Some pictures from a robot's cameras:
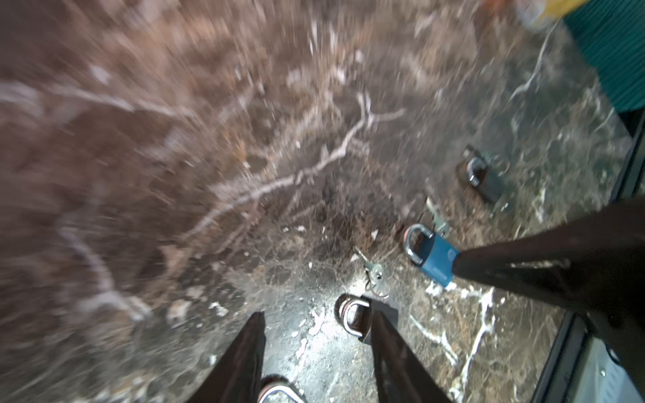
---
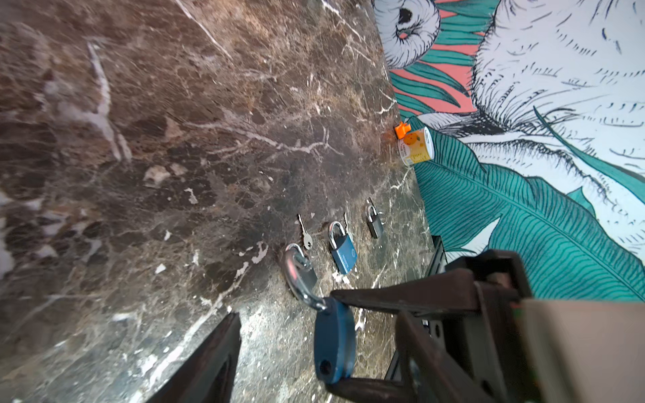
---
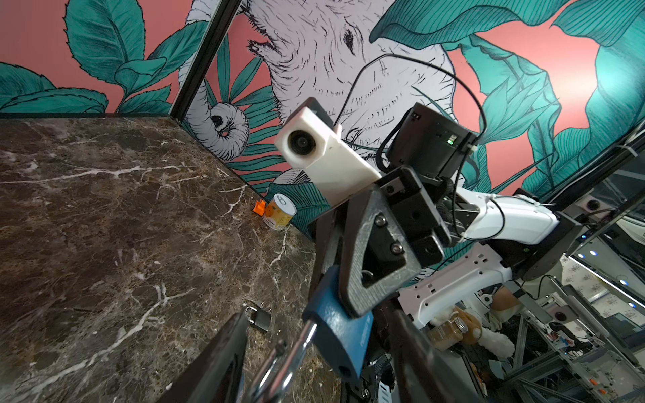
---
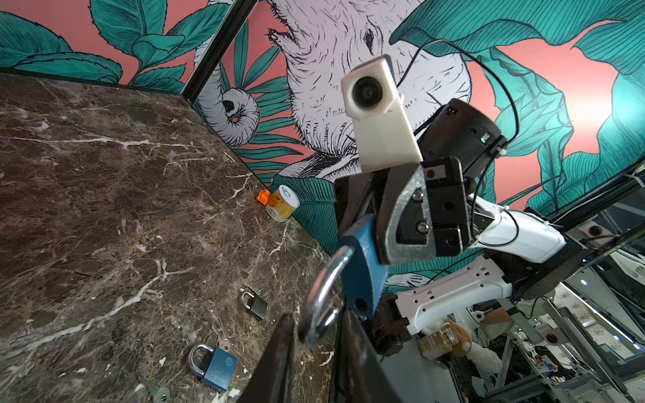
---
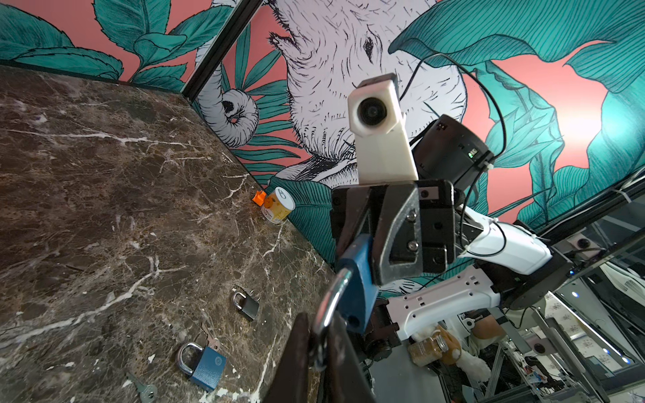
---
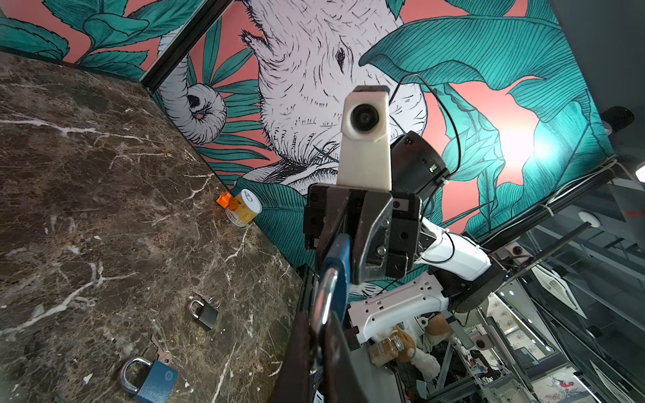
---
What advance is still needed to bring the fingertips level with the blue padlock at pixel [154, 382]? about 3.5 inches
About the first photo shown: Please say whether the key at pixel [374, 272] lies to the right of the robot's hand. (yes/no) yes
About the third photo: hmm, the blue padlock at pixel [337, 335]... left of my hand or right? right
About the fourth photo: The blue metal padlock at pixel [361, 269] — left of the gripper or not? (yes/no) no
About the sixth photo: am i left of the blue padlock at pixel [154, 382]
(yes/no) no
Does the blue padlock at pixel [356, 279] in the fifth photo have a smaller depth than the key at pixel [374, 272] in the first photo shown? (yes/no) yes
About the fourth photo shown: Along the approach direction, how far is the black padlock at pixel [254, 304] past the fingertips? about 8.3 inches
